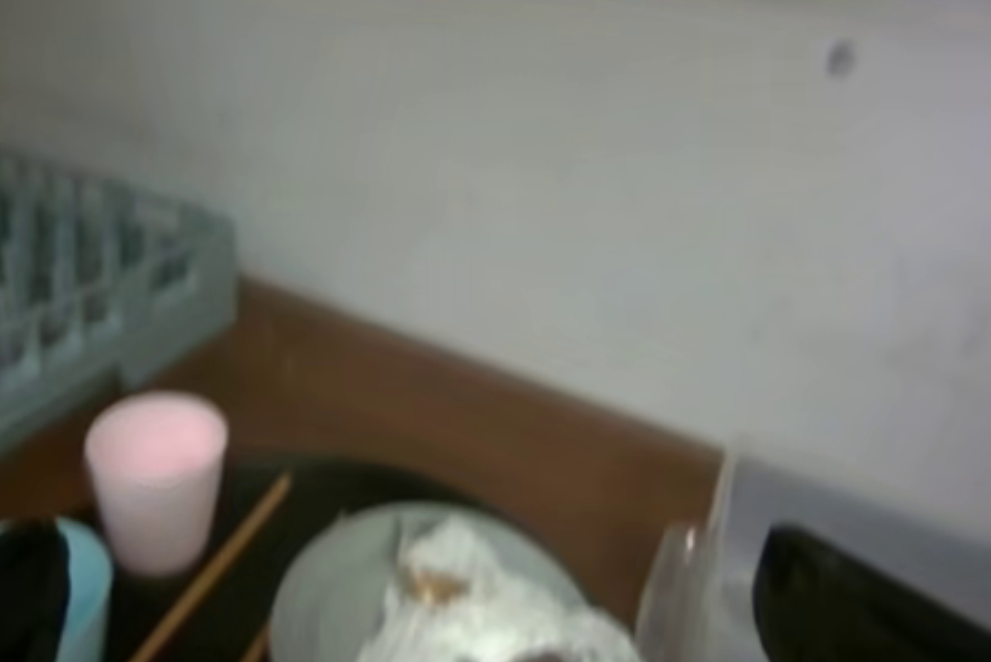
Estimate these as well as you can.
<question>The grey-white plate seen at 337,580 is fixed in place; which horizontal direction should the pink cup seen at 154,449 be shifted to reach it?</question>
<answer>right</answer>
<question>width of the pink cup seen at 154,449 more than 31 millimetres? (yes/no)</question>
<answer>yes</answer>
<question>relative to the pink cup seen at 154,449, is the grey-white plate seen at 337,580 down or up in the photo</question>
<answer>down</answer>
